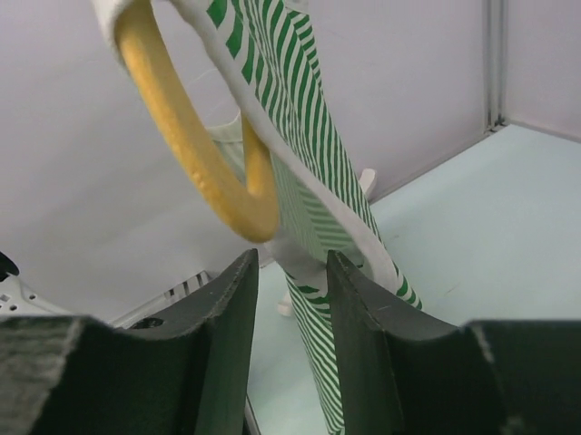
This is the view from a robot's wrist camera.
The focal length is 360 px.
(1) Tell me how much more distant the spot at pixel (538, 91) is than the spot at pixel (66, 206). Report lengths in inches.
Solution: The spot at pixel (538, 91) is 5.4 in farther back.
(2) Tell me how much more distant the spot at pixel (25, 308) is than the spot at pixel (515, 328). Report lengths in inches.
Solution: The spot at pixel (25, 308) is 12.5 in farther back.
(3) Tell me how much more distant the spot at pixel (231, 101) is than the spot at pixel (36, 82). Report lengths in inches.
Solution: The spot at pixel (231, 101) is 4.5 in farther back.
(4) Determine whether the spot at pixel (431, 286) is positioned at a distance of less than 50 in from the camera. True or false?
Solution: true
